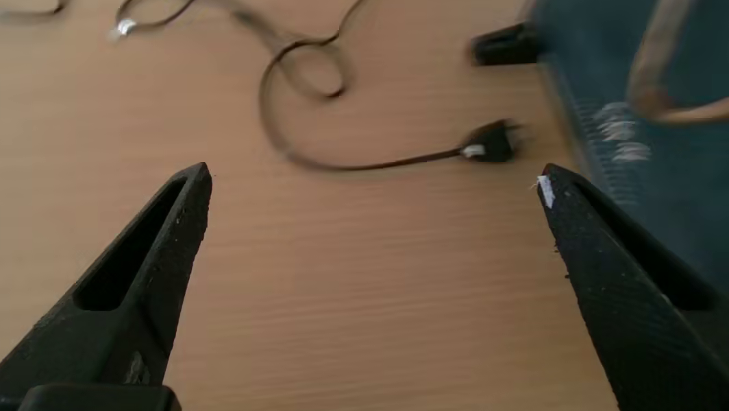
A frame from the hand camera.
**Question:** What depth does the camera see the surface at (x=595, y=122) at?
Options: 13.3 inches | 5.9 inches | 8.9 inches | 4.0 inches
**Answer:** 13.3 inches

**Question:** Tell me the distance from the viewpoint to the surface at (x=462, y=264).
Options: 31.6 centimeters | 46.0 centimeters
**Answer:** 31.6 centimeters

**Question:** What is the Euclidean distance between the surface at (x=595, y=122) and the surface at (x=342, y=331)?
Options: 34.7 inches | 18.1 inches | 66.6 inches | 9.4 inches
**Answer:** 9.4 inches

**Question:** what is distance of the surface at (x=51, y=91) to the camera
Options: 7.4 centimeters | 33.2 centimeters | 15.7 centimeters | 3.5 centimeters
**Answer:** 33.2 centimeters

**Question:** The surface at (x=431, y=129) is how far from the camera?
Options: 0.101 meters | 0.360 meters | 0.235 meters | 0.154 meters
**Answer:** 0.360 meters

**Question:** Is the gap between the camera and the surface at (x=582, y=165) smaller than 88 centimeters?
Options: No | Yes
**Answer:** Yes

